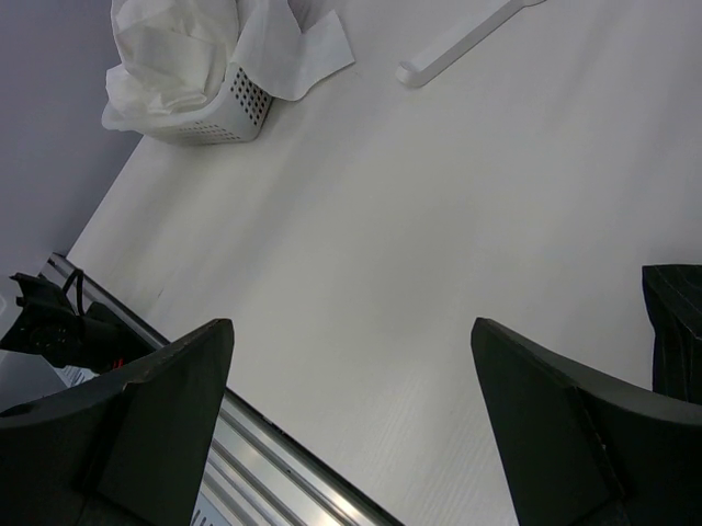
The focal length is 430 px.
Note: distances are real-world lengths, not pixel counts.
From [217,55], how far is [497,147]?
371 mm

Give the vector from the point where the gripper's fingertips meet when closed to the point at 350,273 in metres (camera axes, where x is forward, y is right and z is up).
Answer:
(0.314, -0.004, 0.013)

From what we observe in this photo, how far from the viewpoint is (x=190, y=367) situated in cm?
11.2

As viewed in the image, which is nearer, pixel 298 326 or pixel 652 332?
pixel 652 332

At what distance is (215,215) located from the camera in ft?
1.973

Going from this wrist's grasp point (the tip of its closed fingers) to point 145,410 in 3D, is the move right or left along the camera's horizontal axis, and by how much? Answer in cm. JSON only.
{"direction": "left", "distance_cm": 4.2}

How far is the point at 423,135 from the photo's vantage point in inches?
19.13

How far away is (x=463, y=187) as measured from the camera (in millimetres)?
438

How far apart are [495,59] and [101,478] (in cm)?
52.9

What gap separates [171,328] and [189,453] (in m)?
0.490

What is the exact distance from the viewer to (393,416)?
387 mm

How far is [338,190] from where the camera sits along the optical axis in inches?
20.25

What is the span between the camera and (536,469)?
9.8cm

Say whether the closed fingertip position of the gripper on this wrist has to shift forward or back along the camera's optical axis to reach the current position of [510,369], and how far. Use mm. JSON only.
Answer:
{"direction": "back", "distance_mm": 36}

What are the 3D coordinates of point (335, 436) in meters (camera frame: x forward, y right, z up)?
(0.403, -0.019, -0.159)

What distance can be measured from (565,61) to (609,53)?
0.039 metres

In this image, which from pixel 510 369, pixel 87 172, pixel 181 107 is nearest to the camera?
pixel 510 369

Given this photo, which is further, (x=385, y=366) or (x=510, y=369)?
(x=385, y=366)

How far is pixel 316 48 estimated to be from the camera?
0.635m

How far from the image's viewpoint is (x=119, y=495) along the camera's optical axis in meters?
0.079

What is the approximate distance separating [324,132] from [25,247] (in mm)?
580

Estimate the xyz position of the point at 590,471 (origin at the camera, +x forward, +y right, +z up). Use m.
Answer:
(0.075, 0.042, -0.036)

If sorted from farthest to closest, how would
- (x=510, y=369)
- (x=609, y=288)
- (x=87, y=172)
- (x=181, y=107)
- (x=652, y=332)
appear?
(x=87, y=172) → (x=181, y=107) → (x=609, y=288) → (x=652, y=332) → (x=510, y=369)

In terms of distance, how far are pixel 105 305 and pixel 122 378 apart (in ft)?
2.064

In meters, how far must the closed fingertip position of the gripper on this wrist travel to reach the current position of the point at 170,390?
0.065

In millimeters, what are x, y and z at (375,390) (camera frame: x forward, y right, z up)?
(404, 19, -116)
